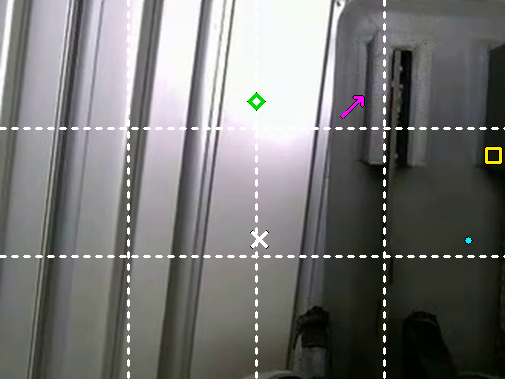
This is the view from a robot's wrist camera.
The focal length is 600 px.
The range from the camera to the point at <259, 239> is 18.4 centimeters.
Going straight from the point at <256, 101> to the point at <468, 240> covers 7.6 centimeters.
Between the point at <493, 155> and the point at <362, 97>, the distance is 4.0 centimeters.
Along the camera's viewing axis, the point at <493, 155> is 16.1 centimeters out.
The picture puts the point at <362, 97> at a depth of 16.8 centimeters.
